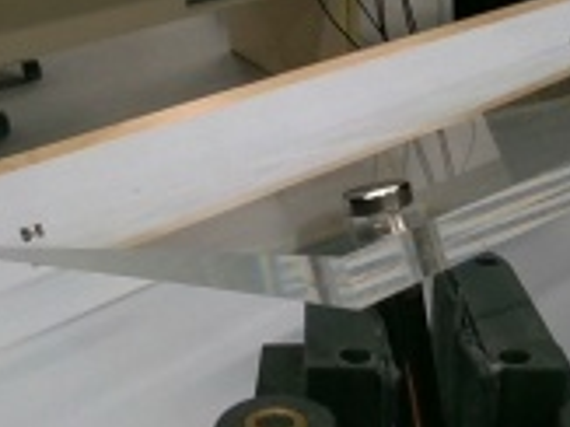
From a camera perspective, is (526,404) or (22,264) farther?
(22,264)

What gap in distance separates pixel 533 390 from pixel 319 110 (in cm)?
38.6

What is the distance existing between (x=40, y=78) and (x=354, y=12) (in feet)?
2.80

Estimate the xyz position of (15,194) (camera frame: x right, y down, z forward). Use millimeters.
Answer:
(-137, -9, 394)

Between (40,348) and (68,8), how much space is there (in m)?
1.16

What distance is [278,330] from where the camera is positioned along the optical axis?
0.957 feet

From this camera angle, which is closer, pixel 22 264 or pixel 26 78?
pixel 22 264

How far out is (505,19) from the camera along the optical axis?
22.45 inches

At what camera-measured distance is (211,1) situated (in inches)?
57.54

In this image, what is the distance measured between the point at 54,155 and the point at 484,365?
1.386ft

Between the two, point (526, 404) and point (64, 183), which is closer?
point (526, 404)

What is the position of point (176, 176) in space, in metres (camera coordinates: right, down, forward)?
(-0.055, -0.018, 0.396)

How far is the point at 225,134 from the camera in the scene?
429mm

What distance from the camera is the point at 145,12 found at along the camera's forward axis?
4.626 feet

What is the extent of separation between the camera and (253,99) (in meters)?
0.47

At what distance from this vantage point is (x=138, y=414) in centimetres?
26.1

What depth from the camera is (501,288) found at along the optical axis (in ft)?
0.30

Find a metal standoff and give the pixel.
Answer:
(379, 201)
